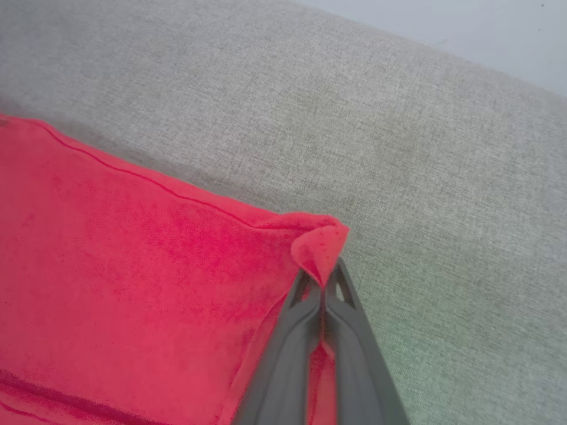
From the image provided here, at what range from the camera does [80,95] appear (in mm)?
197

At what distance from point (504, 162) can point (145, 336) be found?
0.699 feet

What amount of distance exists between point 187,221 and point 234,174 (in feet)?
0.121

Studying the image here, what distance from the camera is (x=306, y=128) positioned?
0.172 metres

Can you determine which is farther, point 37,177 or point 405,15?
point 405,15

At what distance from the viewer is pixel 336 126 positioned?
17.1cm

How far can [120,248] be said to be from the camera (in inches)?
5.88

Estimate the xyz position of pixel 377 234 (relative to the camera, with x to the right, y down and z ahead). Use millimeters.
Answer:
(50, 12, 150)

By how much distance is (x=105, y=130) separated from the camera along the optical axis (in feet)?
0.607

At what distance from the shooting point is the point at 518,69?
0.308 metres

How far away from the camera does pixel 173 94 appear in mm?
188

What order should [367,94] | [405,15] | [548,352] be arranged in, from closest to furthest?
1. [548,352]
2. [367,94]
3. [405,15]

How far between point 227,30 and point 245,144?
95mm

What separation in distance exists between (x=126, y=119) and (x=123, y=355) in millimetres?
132

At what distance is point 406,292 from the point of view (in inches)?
5.52

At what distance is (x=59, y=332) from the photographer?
14.3 cm

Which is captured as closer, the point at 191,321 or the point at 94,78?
the point at 191,321

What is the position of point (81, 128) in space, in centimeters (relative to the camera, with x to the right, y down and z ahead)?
(-12.3, -5.1, 18.8)

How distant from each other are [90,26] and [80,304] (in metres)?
0.199

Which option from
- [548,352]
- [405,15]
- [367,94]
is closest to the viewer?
[548,352]

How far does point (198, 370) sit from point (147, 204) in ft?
0.272

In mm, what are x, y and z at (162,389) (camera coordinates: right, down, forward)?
(-53, 78, 132)
